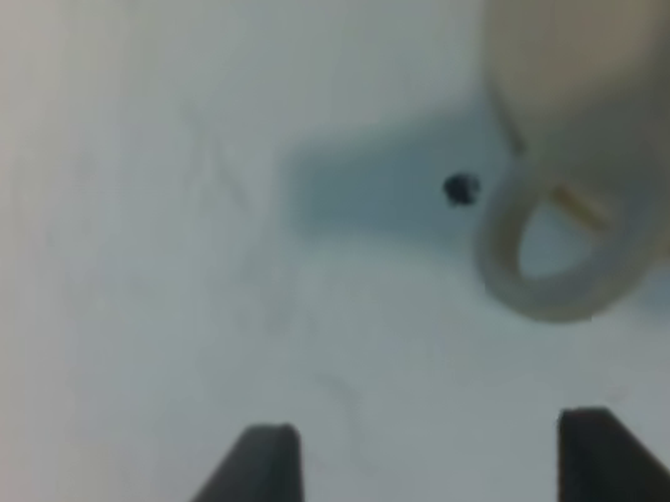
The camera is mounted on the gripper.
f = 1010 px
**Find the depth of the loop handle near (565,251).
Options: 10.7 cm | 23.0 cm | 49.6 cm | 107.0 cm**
23.0 cm

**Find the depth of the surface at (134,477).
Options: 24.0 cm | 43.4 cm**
24.0 cm

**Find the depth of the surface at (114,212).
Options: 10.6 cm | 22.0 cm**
22.0 cm

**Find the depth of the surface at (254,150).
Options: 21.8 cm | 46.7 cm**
21.8 cm

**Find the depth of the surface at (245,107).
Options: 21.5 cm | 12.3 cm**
21.5 cm

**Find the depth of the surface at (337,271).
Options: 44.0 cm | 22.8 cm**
22.8 cm

